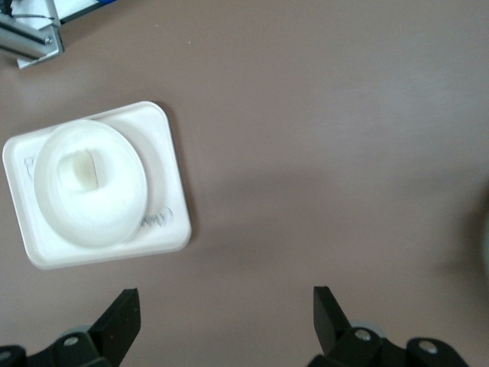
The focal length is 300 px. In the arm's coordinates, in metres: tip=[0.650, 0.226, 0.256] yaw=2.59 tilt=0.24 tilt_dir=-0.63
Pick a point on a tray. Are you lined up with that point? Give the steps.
Tray: at (171, 222)
Where the gripper would land: (280, 210)
Gap right in the image ≈ -0.158 m
Gap up in the image ≈ -0.021 m
Image right, in the arm's axes = (cos(yaw), sin(yaw)) = (cos(2.59), sin(2.59)) = (-0.852, 0.524)
Image up, in the arm's axes = (-sin(yaw), cos(yaw)) = (-0.524, -0.852)
Move = gap right × image right + gap up × image up = -0.158 × (-0.852, 0.524) + (-0.021) × (-0.524, -0.852) = (0.146, -0.065) m
Goal = tip + move = (0.650, 0.226) + (0.146, -0.065) = (0.796, 0.161) m
Distance to move = √(0.146² + (-0.065)²) = 0.160 m
Lined up (within 0.02 m)? 0.160 ≥ 0.02, so no
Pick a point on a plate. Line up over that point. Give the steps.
Plate: at (114, 206)
Where the gripper would land: (280, 210)
Gap right in the image ≈ -0.253 m
Gap up in the image ≈ -0.002 m
Image right, in the arm's axes = (cos(yaw), sin(yaw)) = (cos(2.59), sin(2.59)) = (-0.852, 0.524)
Image up, in the arm's axes = (-sin(yaw), cos(yaw)) = (-0.524, -0.852)
Move = gap right × image right + gap up × image up = -0.253 × (-0.852, 0.524) + (-0.002) × (-0.524, -0.852) = (0.217, -0.131) m
Goal = tip + move = (0.650, 0.226) + (0.217, -0.131) = (0.867, 0.095) m
Distance to move = √(0.217² + (-0.131)²) = 0.253 m
Lined up already (within 0.02 m)? 0.253 ≥ 0.02, so no
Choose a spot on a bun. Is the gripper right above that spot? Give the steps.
Bun: at (78, 170)
Where the gripper would land: (280, 210)
Gap right in the image ≈ -0.314 m
Gap up in the image ≈ 0.054 m
Image right, in the arm's axes = (cos(yaw), sin(yaw)) = (cos(2.59), sin(2.59)) = (-0.852, 0.524)
Image up, in the arm's axes = (-sin(yaw), cos(yaw)) = (-0.524, -0.852)
Move = gap right × image right + gap up × image up = -0.314 × (-0.852, 0.524) + 0.054 × (-0.524, -0.852) = (0.239, -0.211) m
Goal = tip + move = (0.650, 0.226) + (0.239, -0.211) = (0.889, 0.015) m
Distance to move = √(0.239² + (-0.211)²) = 0.319 m
Lined up (within 0.02 m)? 0.319 ≥ 0.02, so no
